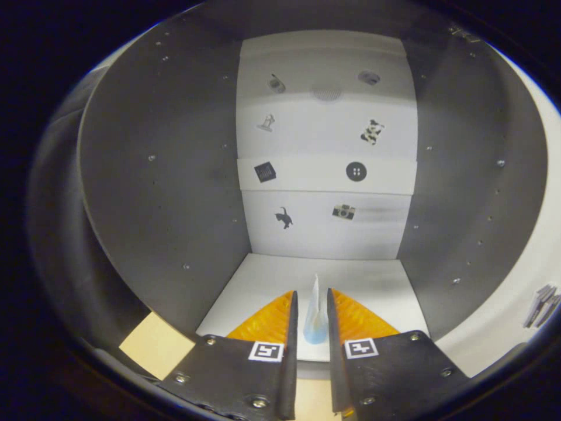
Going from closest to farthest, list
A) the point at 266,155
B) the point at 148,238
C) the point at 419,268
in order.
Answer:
the point at 148,238 < the point at 419,268 < the point at 266,155

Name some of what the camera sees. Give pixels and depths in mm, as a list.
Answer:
- white back wall [325,228]: 366 mm
- white cabinet floor [284,278]: 321 mm
- open cabinet [167,175]: 198 mm

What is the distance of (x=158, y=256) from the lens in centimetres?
18.2

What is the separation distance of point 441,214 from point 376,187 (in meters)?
0.137

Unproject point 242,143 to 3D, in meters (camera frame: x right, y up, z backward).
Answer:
(-0.077, 0.148, -0.348)

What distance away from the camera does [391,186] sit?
301 millimetres

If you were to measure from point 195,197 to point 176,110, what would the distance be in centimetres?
14.4

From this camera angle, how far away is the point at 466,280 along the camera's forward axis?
11.5 centimetres

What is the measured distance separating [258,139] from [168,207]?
21.9 cm

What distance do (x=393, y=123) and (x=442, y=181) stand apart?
0.153m

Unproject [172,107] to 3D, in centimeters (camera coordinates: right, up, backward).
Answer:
(-14.5, 14.9, -17.9)

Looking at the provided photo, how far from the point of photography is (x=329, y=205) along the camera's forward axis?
34.6 centimetres

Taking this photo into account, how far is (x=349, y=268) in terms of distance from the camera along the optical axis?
32.1 cm

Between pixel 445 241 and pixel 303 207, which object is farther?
pixel 303 207

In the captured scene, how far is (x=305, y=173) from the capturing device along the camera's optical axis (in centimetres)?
33.7

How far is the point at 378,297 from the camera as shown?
0.240 m

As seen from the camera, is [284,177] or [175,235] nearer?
[175,235]

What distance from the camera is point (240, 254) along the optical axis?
0.376 metres
